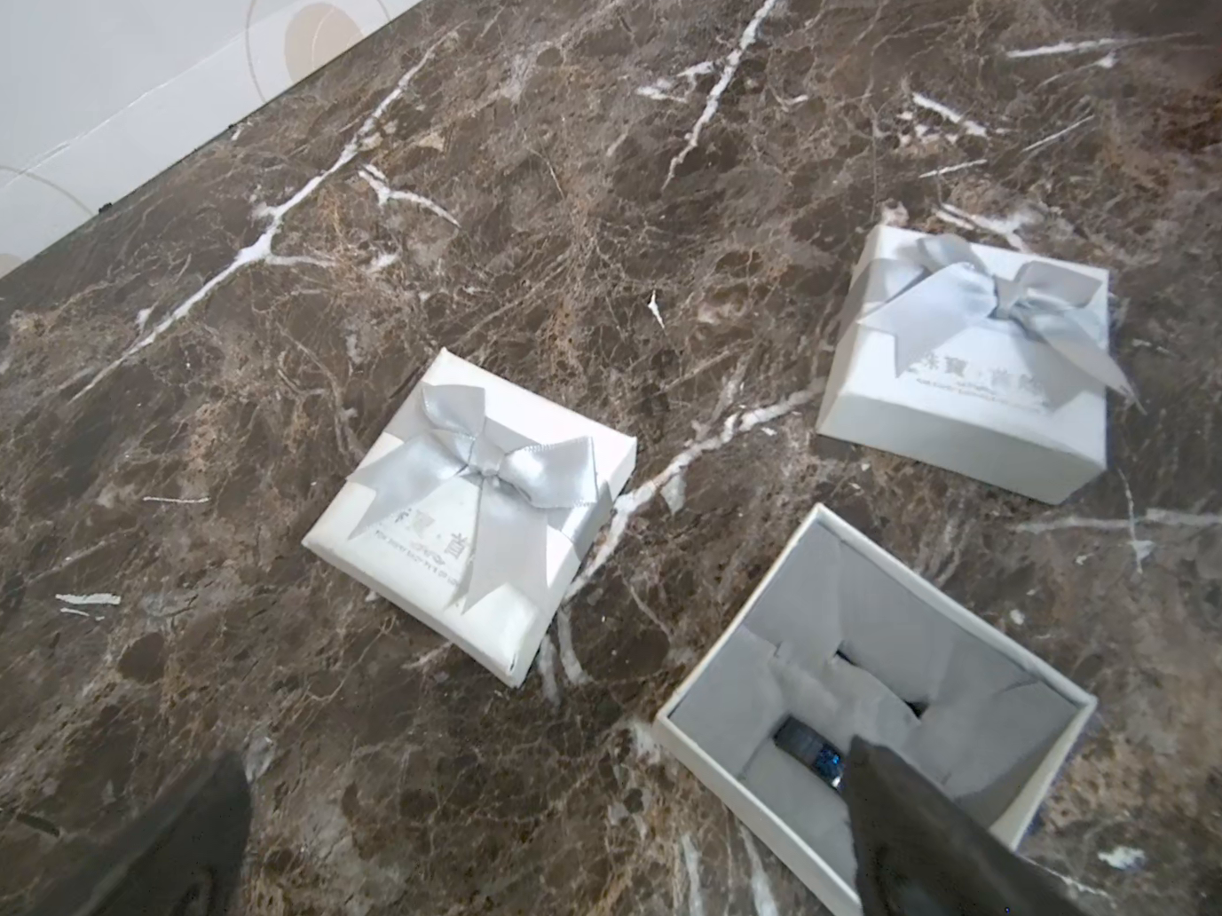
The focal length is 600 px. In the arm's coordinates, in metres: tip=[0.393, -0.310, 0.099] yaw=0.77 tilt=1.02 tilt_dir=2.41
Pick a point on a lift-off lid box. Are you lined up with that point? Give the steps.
Lift-off lid box: pixel (870, 713)
Spot straight below the gripper: (580, 801)
Gap right in the picture: about 0.075 m
Gap up in the picture: about 0.017 m
Picture right, in the arm's axes = (cos(yaw), sin(yaw)) = (cos(0.77), sin(0.77)) = (0.718, 0.696)
Picture up, in the arm's axes = (-sin(yaw), cos(yaw)) = (-0.696, 0.718)
Move = gap right * picture right + gap up * picture up = 0.075 * (0.718, 0.696) + 0.017 * (-0.696, 0.718) = (0.042, 0.064) m
New position = tip + move = (0.393, -0.310) + (0.042, 0.064) = (0.435, -0.246) m
Distance to move = sqrt(0.042^2 + 0.064^2) = 0.077 m
Lined up (within 0.02 m)? 0.077 >= 0.02, so no
